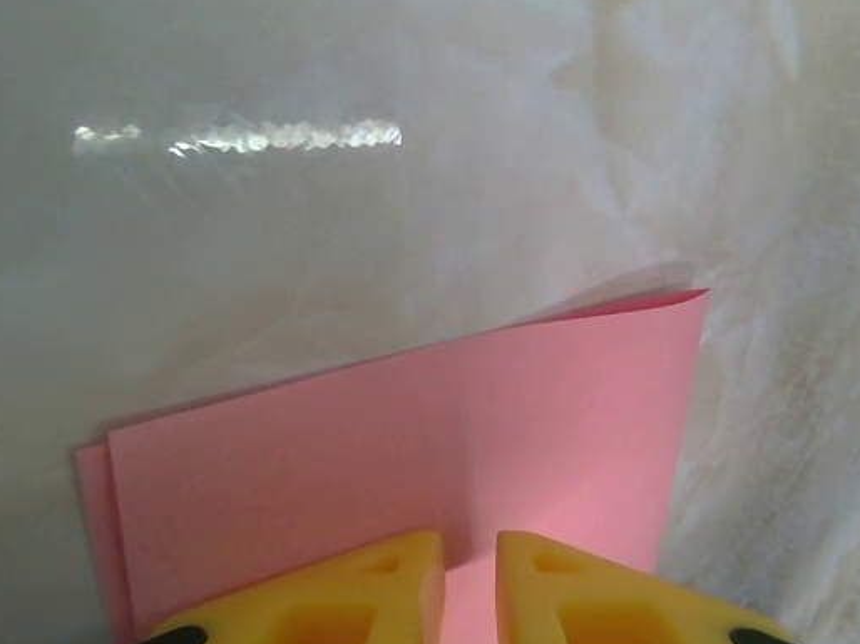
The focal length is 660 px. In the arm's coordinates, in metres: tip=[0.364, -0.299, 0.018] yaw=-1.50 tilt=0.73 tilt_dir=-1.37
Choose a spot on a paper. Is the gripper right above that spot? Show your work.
Paper: at (541, 427)
Going straight down, the gripper lands at: (458, 554)
Error right in the image ≈ 0.016 m
Error up in the image ≈ 0.015 m
Image right, in the arm's axes = (cos(yaw), sin(yaw)) = (cos(-1.50), sin(-1.50)) = (0.071, -0.997)
Image up, in the arm's axes = (-sin(yaw), cos(yaw)) = (0.997, 0.071)
Move = error right × image right + error up × image up = 0.016 × (0.071, -0.997) + 0.015 × (0.997, 0.071) = (0.016, -0.015) m
New position = tip + move = (0.364, -0.299) + (0.016, -0.015) = (0.380, -0.314) m
Distance to move = √(0.016² + (-0.015)²) = 0.022 m
Lined up (within 0.02 m)? 0.022 ≥ 0.02, so no
